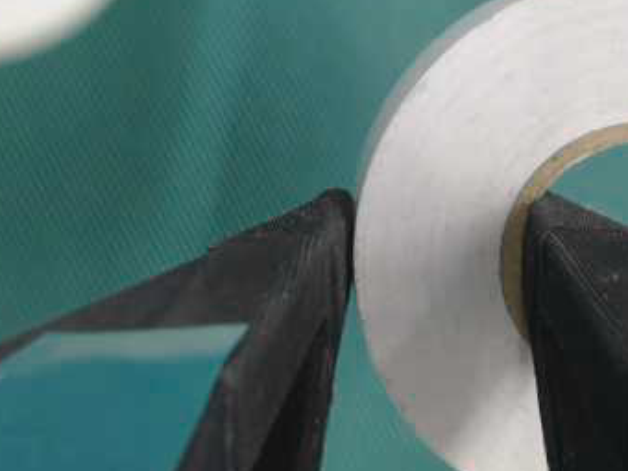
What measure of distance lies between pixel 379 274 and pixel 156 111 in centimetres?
10.7

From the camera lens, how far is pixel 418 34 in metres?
0.248

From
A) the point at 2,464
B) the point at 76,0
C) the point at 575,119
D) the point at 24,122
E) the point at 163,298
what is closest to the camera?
the point at 2,464

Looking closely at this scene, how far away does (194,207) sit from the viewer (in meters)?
0.244

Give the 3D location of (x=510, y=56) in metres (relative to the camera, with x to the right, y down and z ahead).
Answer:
(0.024, -0.022, 0.142)

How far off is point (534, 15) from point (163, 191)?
0.390ft

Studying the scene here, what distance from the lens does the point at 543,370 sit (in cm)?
13.9

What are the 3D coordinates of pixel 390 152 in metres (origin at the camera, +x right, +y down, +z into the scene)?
(0.010, -0.010, 0.146)

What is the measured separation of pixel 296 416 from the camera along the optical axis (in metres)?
0.129

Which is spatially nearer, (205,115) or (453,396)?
(453,396)

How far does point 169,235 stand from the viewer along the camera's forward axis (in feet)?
0.798

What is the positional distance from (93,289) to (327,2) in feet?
0.250

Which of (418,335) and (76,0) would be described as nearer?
(418,335)

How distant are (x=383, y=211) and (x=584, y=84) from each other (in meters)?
0.030

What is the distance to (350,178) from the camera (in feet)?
0.809

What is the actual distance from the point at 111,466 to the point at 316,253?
0.178 feet

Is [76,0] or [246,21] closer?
[76,0]

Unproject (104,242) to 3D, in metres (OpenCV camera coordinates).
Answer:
(-0.042, 0.001, 0.242)

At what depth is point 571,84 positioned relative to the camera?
0.143 metres

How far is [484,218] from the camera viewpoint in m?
0.148

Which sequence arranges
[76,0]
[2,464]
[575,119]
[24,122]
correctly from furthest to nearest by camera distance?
[24,122], [76,0], [575,119], [2,464]

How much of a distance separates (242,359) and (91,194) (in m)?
0.152

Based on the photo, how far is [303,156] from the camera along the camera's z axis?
0.806 ft
